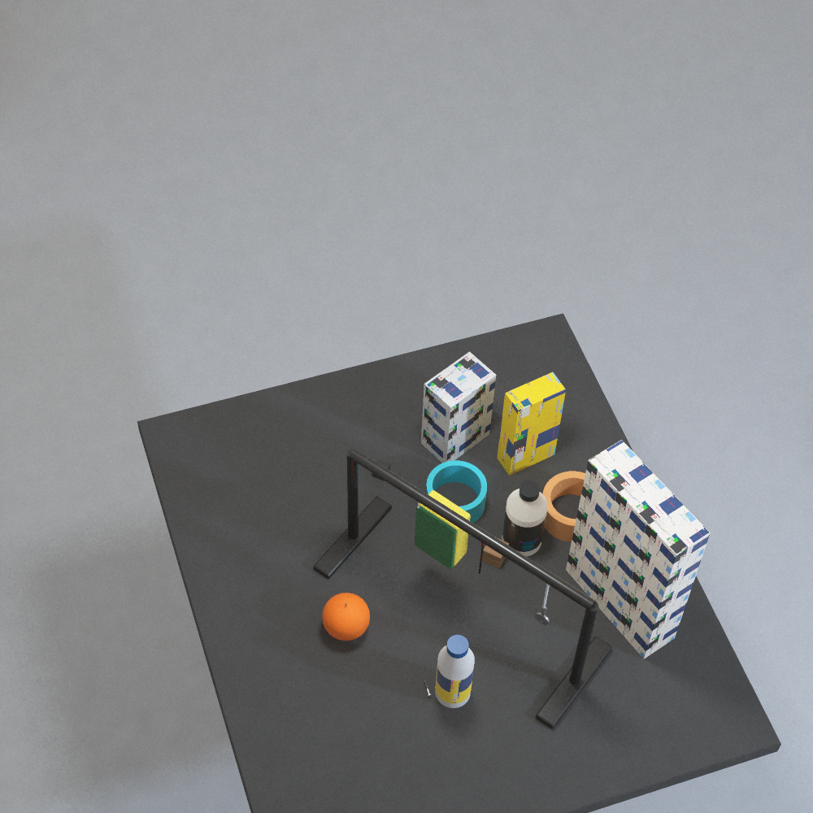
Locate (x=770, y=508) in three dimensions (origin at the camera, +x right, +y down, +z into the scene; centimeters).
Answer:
(76.9, 21.6, 337.4)

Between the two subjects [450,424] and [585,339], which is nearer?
[450,424]

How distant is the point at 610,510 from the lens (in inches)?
87.50

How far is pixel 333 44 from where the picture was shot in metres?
4.189

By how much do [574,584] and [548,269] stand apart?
144.4 centimetres

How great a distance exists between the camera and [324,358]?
358.0cm

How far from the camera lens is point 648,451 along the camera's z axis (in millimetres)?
3452

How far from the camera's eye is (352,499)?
2.368 metres

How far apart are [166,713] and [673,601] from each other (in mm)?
1211

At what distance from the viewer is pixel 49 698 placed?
308.1cm

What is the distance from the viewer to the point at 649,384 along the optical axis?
11.677ft

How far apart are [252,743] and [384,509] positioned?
0.430 m

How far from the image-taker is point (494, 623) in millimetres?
2394

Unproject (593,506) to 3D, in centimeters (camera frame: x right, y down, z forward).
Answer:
(26.5, 14.2, 226.4)

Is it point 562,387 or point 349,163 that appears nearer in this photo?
point 562,387

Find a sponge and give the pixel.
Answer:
(441, 533)

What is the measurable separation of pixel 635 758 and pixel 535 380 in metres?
0.580

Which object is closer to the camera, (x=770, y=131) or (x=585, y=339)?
(x=585, y=339)
